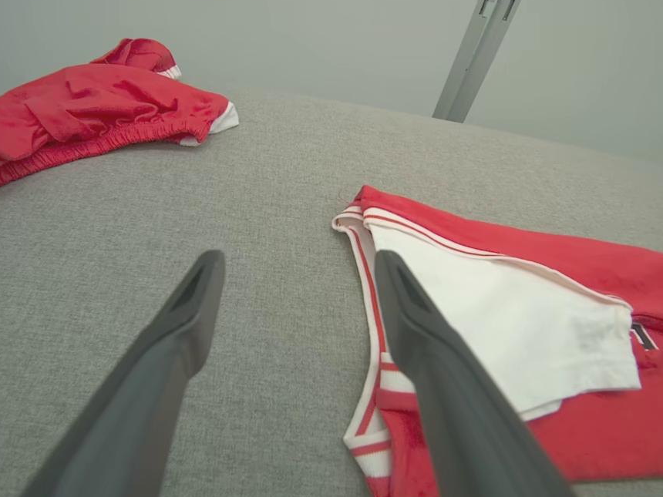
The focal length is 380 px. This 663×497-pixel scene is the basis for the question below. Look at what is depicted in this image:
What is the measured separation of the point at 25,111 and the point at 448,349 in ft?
1.09

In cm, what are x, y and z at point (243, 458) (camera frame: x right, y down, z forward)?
(-3.8, 9.1, 16.0)

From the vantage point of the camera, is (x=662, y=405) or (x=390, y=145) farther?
(x=390, y=145)

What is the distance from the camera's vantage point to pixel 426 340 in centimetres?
7.8

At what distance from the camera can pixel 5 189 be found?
0.733 ft

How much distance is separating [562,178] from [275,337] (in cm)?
36.4

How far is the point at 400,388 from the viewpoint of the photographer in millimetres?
176

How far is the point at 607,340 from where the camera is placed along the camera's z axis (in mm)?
218

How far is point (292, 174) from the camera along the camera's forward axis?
0.985 feet

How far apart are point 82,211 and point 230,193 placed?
9.8cm

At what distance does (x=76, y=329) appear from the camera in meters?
0.17

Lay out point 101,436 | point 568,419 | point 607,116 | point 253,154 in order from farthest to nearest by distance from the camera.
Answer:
point 607,116
point 253,154
point 568,419
point 101,436

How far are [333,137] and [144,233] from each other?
212 millimetres

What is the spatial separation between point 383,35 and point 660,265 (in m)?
0.60

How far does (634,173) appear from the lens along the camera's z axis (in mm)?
492

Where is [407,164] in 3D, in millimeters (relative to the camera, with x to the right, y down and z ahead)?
(69, -78, 354)

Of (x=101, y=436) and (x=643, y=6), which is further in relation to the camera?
(x=643, y=6)

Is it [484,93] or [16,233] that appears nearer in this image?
[16,233]

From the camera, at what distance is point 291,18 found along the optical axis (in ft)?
2.21

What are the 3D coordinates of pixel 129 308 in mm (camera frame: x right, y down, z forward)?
(-105, 31, 185)

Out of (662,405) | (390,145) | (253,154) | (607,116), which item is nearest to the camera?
(662,405)

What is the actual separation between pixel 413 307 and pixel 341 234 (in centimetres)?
17.7

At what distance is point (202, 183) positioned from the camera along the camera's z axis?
0.27 meters
